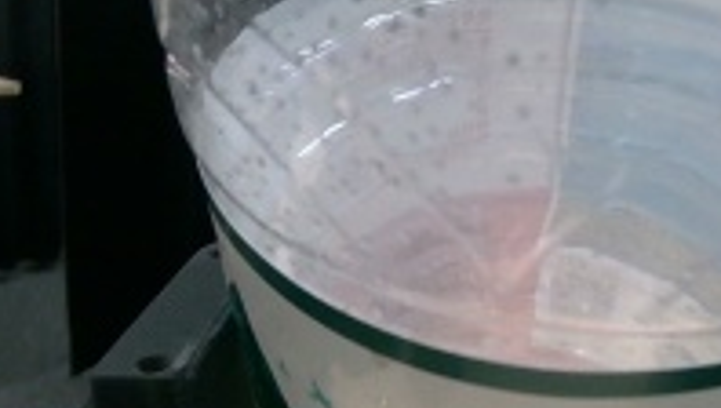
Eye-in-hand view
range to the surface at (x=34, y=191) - 2.6 m.
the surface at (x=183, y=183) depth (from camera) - 1.7 m.
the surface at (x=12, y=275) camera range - 2.6 m.
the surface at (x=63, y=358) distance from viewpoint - 2.1 m.
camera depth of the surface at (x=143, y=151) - 1.7 m.
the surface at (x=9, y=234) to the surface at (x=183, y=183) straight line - 1.1 m.
